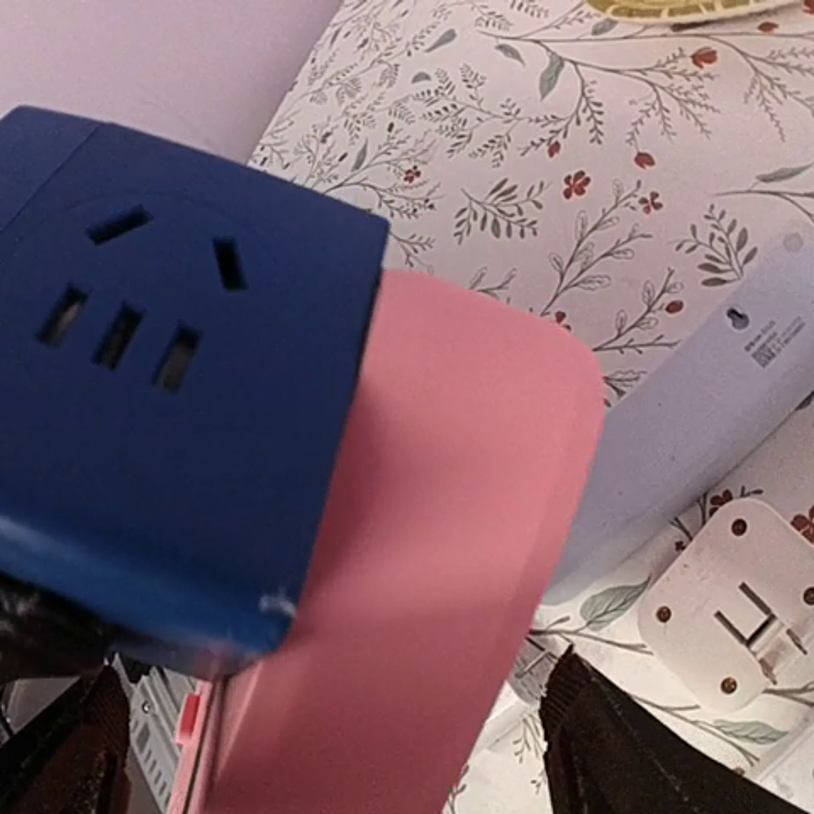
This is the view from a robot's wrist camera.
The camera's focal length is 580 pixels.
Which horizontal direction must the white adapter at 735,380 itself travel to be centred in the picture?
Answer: left
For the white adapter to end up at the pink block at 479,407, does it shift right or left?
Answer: left
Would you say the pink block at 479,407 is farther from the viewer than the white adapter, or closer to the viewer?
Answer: closer
